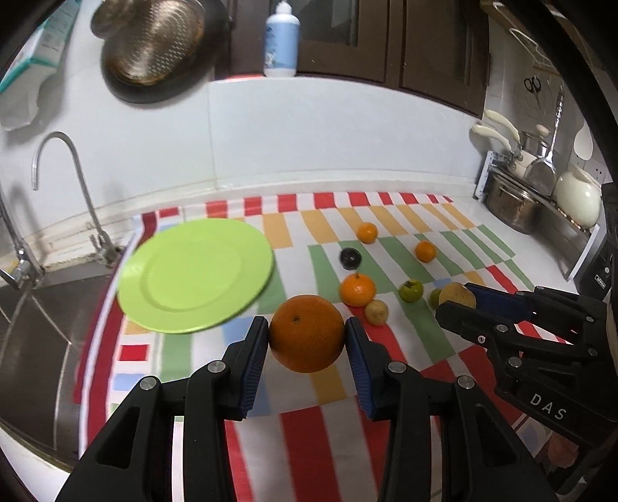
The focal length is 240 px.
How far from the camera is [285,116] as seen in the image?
14.12 inches

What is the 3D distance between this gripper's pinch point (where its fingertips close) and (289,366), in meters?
0.03

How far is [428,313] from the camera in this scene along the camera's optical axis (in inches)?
10.07

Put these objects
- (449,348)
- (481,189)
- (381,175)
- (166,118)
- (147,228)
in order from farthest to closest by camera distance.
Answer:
(481,189)
(381,175)
(147,228)
(166,118)
(449,348)

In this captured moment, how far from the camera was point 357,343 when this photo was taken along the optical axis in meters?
0.10

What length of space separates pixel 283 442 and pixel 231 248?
10.11 inches

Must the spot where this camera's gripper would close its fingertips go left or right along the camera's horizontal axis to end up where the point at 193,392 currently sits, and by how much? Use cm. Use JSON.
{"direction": "left", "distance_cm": 3.5}

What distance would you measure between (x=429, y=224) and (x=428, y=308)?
0.23m

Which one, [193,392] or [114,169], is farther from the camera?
[114,169]

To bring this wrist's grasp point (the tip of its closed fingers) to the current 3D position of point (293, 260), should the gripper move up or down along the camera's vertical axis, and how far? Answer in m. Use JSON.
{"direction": "up", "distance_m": 0.038}

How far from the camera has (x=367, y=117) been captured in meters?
0.39

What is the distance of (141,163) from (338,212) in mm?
385

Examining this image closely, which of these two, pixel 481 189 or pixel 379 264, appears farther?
pixel 481 189

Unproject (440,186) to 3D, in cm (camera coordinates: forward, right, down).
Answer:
(52.7, 35.1, -19.9)

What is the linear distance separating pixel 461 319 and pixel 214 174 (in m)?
0.43

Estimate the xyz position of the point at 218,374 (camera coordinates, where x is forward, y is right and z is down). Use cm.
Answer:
(7.1, -3.0, 3.8)

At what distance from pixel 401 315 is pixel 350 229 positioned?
18.3 cm

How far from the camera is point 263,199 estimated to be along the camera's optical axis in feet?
1.41

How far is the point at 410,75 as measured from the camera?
391mm

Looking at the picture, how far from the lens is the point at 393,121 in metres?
0.41

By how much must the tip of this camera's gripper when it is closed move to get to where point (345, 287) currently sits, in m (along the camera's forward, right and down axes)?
(0.122, 0.043, -0.008)

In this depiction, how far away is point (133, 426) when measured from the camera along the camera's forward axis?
0.05m

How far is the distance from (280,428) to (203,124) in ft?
1.42

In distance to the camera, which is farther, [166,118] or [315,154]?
[315,154]

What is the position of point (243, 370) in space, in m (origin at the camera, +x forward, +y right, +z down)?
(0.076, -0.022, 0.038)

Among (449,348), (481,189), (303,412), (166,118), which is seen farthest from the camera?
(481,189)

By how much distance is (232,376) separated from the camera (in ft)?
0.24
